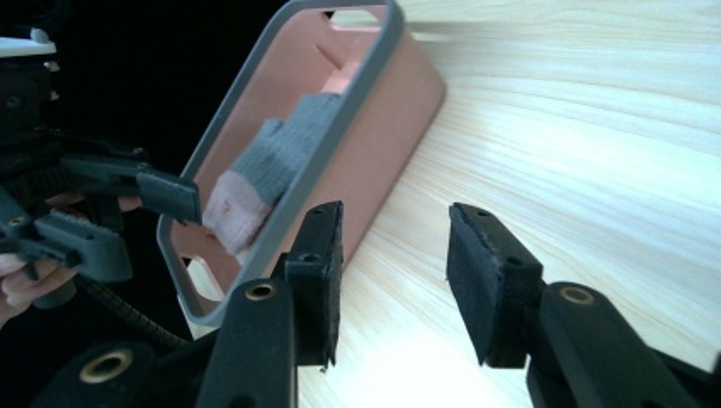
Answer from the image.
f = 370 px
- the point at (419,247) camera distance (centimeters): 27
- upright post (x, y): Not found.
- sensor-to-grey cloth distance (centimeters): 30
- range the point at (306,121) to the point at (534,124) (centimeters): 18
